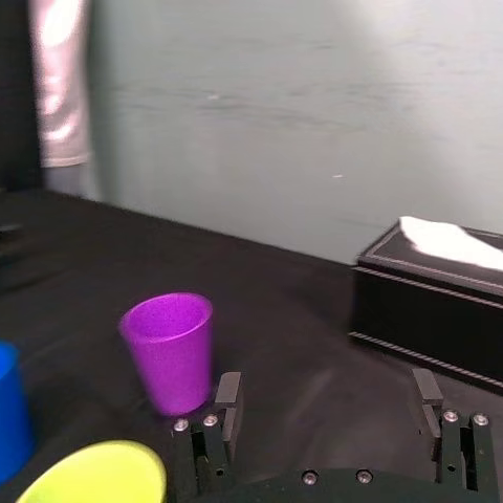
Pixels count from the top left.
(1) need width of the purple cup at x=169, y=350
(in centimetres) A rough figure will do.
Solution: 6 centimetres, roughly.
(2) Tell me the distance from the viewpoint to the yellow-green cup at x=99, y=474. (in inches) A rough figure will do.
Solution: The camera is 8 inches from the yellow-green cup at x=99, y=474.
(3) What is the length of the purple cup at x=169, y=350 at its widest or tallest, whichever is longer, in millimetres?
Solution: It's about 96 millimetres long.
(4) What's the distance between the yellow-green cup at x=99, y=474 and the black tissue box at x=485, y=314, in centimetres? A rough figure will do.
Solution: Close to 28 centimetres.
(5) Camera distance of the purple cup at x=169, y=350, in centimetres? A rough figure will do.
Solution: Estimated at 29 centimetres.
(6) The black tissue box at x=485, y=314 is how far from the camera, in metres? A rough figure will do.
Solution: 0.33 metres.
